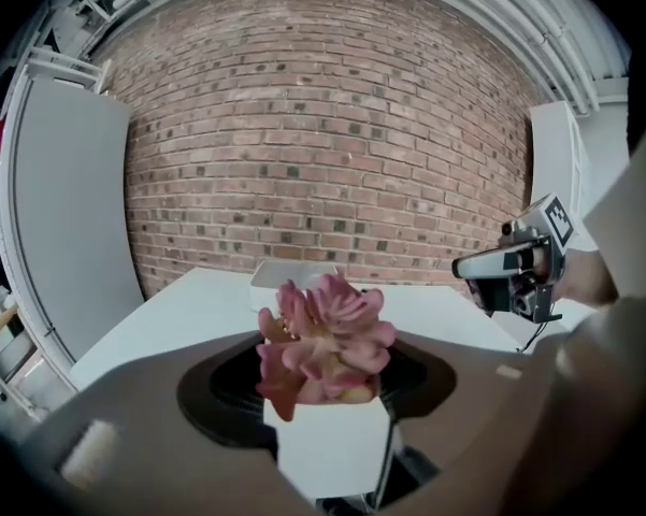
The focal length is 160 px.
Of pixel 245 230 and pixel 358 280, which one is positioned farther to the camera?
pixel 358 280

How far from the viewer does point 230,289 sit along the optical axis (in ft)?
1.699

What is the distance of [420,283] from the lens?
69.8 cm

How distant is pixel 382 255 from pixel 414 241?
0.153 metres

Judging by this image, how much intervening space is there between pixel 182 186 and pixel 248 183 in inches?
11.94

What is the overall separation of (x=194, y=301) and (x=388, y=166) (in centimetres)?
80.4

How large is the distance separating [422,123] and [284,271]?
767 mm

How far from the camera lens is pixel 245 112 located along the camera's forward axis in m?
0.423

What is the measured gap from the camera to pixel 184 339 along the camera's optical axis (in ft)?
0.975

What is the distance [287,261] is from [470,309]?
765 millimetres

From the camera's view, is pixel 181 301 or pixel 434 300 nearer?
pixel 181 301

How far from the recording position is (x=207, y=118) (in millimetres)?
414

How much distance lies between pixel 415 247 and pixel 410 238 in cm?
5.4

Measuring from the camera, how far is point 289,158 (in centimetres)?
49.5

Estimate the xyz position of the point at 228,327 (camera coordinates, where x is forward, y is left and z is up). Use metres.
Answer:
(0.367, 0.242, -0.180)

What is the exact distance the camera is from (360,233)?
1.978 ft

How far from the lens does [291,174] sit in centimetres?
51.6

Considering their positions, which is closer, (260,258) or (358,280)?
(260,258)

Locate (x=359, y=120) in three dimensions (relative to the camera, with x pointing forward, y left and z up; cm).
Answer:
(45.8, -13.0, 48.2)

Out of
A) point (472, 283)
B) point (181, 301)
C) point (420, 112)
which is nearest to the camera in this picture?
point (472, 283)

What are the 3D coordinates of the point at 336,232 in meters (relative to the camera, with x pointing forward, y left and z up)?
(0.597, -0.052, 0.094)

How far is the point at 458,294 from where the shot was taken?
2.084ft

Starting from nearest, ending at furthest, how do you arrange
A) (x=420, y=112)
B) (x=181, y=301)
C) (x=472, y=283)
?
1. (x=472, y=283)
2. (x=181, y=301)
3. (x=420, y=112)
